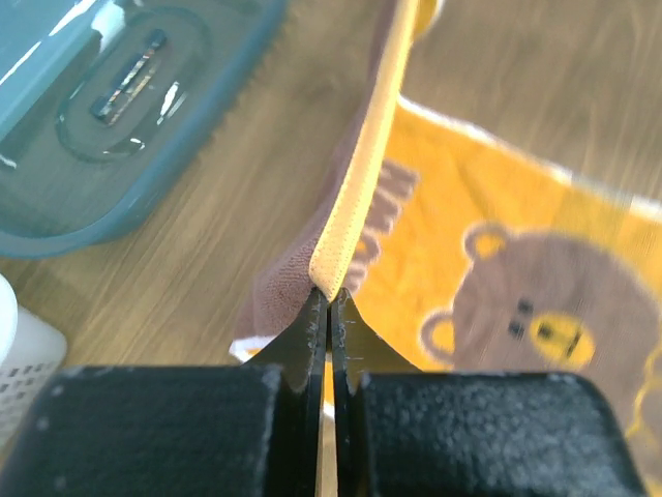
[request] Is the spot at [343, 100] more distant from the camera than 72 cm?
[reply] No.
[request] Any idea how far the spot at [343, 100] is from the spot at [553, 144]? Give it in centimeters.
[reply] 18.0
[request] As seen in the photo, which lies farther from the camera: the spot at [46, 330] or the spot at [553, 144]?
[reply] spot at [553, 144]
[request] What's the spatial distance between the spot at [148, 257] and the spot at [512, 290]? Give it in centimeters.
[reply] 28.8
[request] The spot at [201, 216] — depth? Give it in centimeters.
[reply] 33.8
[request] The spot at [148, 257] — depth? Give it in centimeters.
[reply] 33.1
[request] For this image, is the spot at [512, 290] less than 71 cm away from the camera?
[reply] Yes.
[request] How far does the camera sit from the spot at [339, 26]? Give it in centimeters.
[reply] 38.5
